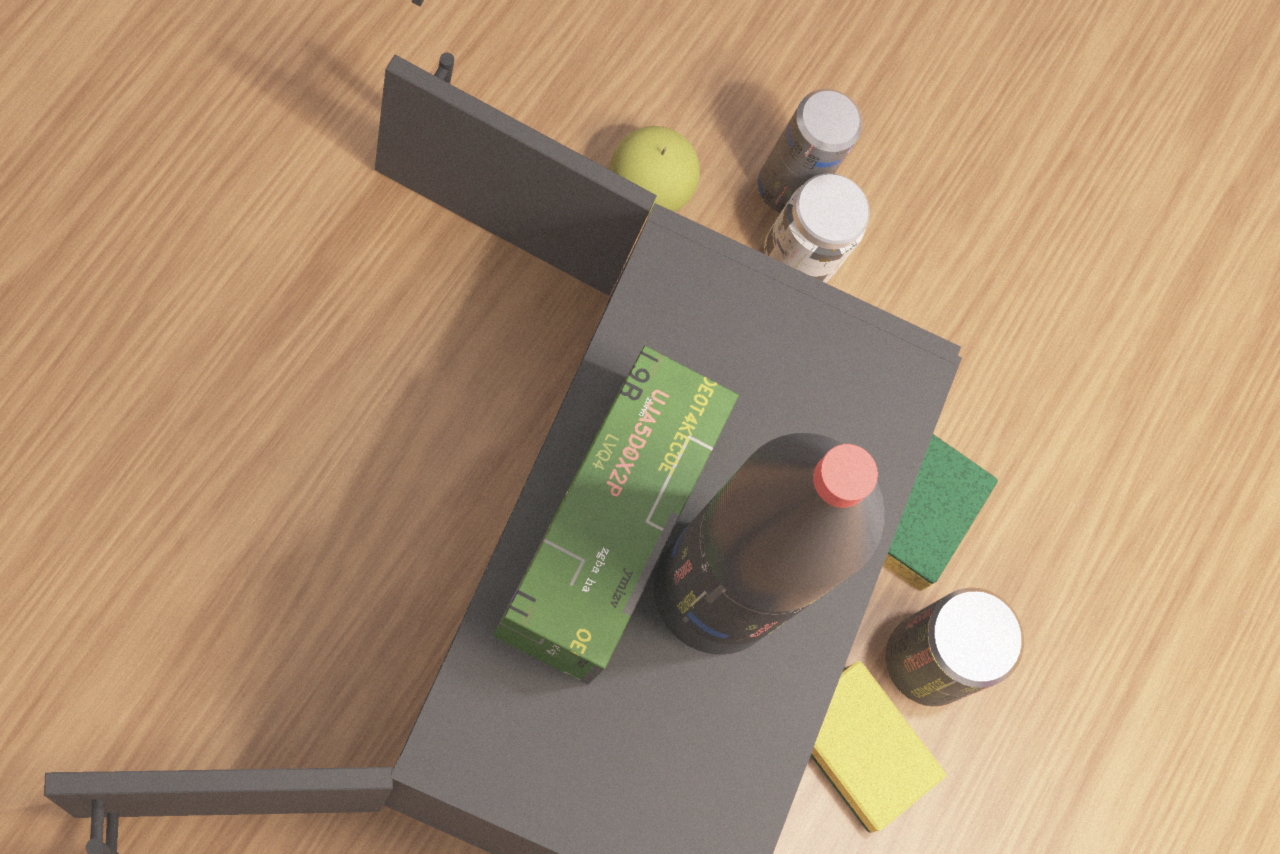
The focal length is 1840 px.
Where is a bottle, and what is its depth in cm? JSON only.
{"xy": [770, 542], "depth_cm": 100.1}
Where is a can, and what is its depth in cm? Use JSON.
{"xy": [955, 647], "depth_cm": 133.8}
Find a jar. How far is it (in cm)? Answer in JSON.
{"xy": [819, 226], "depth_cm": 142.5}
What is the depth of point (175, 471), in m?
1.382
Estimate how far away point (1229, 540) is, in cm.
152.4
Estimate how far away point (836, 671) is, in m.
1.245
